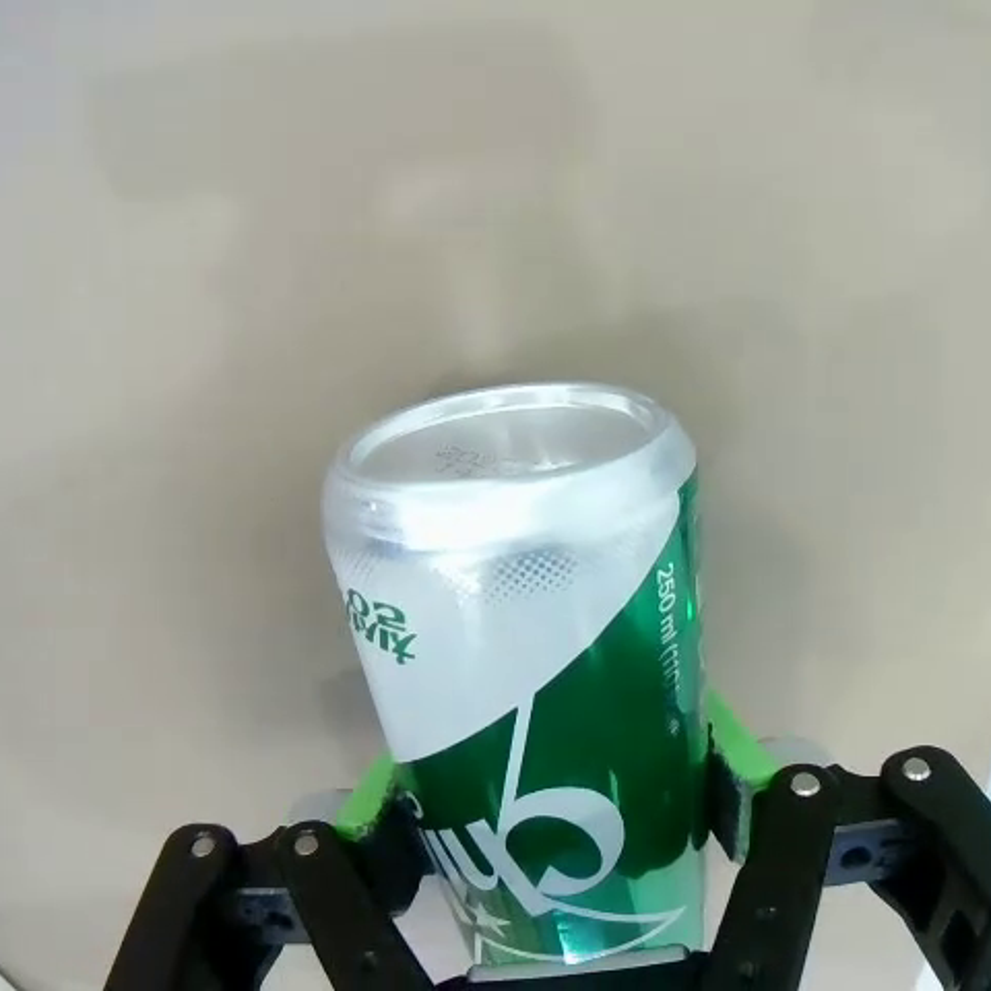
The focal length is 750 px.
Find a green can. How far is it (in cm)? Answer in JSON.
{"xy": [521, 682], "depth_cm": 8.8}
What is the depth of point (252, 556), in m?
0.12
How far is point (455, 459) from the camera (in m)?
0.10
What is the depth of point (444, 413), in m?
0.12
